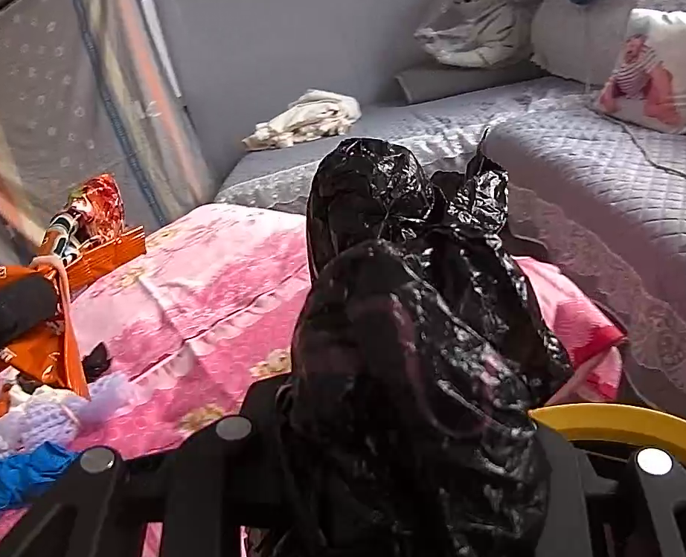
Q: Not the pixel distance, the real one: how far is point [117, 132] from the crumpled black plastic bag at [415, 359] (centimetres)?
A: ~209 centimetres
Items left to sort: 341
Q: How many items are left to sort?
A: 341 items
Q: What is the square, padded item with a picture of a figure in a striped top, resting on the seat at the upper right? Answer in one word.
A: Pillow
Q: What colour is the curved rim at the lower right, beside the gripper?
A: The curved rim is yellow.
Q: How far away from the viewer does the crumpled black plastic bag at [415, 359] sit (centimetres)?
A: ~8 centimetres
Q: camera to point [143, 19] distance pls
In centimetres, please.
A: ~169 centimetres
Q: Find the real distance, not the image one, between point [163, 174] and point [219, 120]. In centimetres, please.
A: ~55 centimetres
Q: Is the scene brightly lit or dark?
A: The scene is brightly lit.
